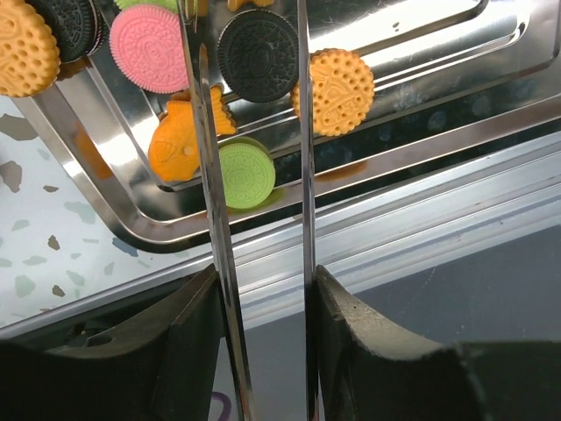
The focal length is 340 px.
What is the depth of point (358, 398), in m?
0.06
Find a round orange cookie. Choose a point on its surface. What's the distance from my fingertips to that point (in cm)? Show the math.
Where the fingertips would meet: at (267, 269), depth: about 14.8 cm
Round orange cookie: at (344, 79), depth: about 19.1 cm
Ahead = object depth - fingertip depth = 19.1 - 14.8 = 4.3 cm
Right of the fingertips: about 4.1 cm
Down from the fingertips: about -10.0 cm
Total distance = sqrt(ahead^2 + right^2 + down^2) = sqrt(4.3^2 + 4.1^2 + (-10.0)^2) = 11.6 cm
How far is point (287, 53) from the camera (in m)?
0.18
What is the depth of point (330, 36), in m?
0.19
